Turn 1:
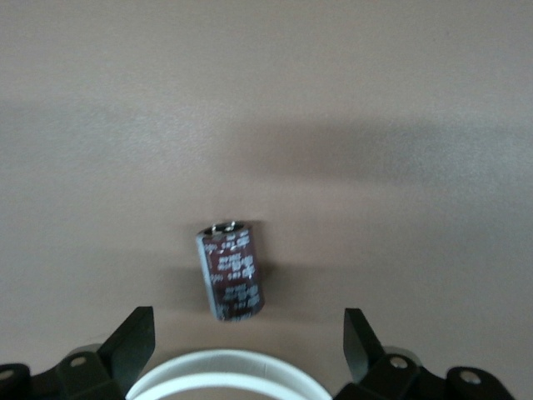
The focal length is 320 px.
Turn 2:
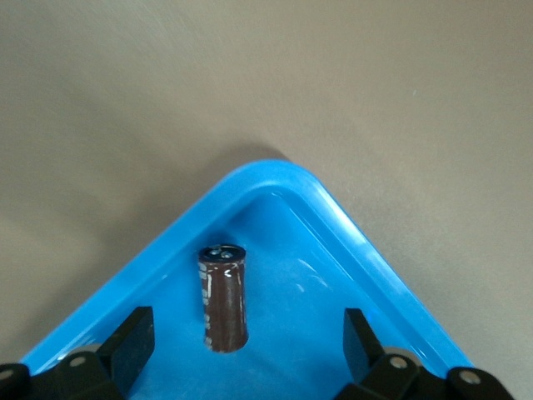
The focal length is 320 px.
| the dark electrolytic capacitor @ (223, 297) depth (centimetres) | 18.1 |
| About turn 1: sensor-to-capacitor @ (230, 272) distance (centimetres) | 16.2 |
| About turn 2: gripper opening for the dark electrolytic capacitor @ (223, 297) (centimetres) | 2.4 |
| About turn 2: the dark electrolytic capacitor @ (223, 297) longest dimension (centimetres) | 6.4 |
